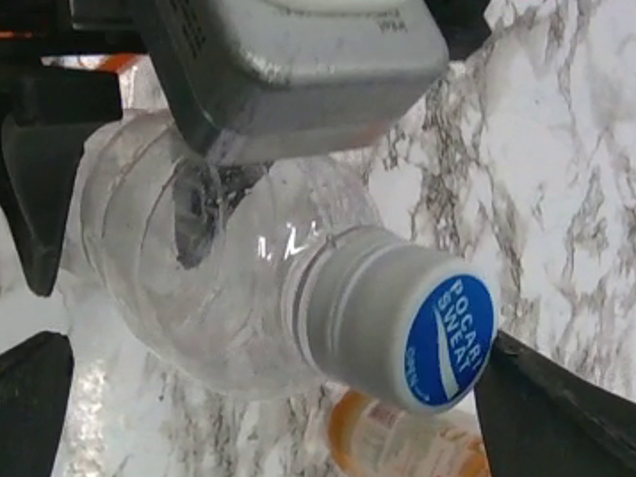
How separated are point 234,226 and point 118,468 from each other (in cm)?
30.9

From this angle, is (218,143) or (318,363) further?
(318,363)

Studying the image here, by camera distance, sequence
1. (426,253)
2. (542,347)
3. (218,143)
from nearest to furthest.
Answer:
(218,143), (426,253), (542,347)

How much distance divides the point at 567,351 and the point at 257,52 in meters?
0.504

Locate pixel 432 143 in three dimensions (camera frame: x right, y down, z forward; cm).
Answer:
(7.9, -6.6, 49.3)

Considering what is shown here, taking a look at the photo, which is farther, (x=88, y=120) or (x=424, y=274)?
(x=88, y=120)

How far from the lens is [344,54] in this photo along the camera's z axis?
0.104 metres

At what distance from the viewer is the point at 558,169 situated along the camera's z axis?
21.30 inches

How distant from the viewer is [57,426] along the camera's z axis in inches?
5.38

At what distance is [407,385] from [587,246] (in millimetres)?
473

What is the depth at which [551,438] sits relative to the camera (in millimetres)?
102

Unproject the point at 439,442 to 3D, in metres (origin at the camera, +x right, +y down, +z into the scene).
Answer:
(0.061, 0.103, 0.353)

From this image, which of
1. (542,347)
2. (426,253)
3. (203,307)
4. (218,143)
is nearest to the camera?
(218,143)

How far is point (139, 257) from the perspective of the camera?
6.30 inches

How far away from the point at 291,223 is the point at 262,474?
0.336 metres

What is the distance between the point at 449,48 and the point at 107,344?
324 mm

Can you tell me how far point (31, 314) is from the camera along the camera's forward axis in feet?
1.256

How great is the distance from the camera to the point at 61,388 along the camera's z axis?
0.143 m

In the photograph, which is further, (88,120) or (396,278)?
(88,120)

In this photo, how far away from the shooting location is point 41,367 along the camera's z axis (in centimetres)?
13.0

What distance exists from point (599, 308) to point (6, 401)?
1.715 ft

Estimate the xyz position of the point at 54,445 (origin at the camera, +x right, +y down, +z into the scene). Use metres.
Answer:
(-0.052, 0.041, 0.134)

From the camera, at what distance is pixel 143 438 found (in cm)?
40.8
